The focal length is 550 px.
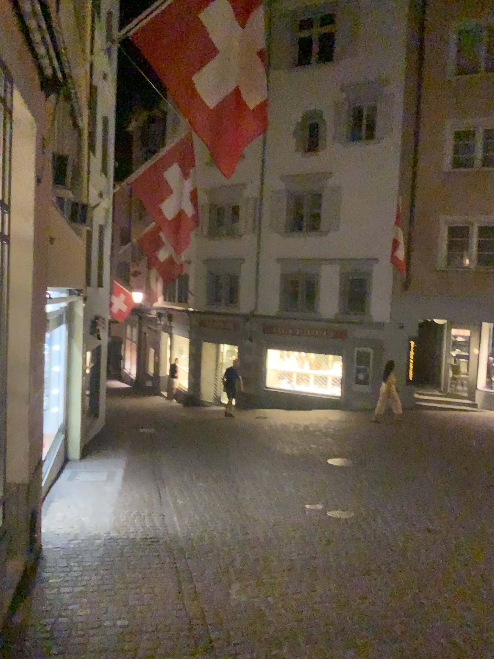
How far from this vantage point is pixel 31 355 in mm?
4379

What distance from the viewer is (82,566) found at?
4441 mm

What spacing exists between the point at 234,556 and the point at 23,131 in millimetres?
3674

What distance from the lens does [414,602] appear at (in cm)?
384

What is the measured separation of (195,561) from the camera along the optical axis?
15.1 feet

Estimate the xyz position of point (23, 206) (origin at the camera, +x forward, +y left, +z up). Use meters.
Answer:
(3.98, 1.61, 0.84)

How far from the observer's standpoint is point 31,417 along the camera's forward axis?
4367mm

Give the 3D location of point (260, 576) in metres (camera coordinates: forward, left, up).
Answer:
(4.28, -0.11, -1.98)

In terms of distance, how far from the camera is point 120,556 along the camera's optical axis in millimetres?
4676

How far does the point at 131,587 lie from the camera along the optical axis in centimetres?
409

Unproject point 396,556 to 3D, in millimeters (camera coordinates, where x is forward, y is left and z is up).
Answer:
(4715, -1285, -1999)

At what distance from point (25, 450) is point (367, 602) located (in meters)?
2.72

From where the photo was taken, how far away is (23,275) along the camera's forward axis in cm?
414

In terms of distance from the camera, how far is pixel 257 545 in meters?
4.94
